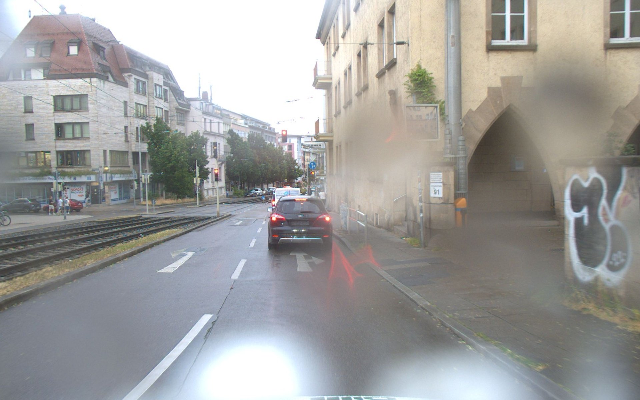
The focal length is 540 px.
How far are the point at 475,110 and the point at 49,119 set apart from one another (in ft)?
203

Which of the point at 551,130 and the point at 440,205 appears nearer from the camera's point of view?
the point at 440,205

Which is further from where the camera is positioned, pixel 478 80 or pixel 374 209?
pixel 374 209

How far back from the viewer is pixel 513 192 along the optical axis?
19.5 meters

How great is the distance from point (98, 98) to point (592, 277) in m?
65.8

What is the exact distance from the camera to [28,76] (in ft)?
218

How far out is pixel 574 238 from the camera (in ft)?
23.8

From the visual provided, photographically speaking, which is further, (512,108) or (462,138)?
(512,108)

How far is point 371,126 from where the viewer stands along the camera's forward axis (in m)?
22.7

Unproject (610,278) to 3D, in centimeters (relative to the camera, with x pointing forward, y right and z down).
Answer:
(648, 343, 93)

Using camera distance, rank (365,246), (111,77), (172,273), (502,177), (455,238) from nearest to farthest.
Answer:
(172,273), (455,238), (365,246), (502,177), (111,77)

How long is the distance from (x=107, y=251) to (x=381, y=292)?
8.60 m

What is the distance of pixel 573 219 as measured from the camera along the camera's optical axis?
7.27 m

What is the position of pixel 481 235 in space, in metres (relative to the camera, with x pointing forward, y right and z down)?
(15.02, 4.37, 1.04)

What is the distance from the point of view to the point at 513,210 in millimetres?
19610

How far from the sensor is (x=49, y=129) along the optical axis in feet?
212

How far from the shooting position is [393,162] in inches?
739

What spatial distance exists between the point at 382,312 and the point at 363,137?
17979mm

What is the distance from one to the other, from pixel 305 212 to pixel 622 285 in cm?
887

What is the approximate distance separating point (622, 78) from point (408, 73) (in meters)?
6.34

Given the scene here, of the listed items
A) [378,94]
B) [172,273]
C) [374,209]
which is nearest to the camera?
[172,273]

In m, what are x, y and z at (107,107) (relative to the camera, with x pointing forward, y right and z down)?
(65.95, -26.71, -10.40)

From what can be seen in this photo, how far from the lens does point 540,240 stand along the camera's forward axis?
47.6 feet
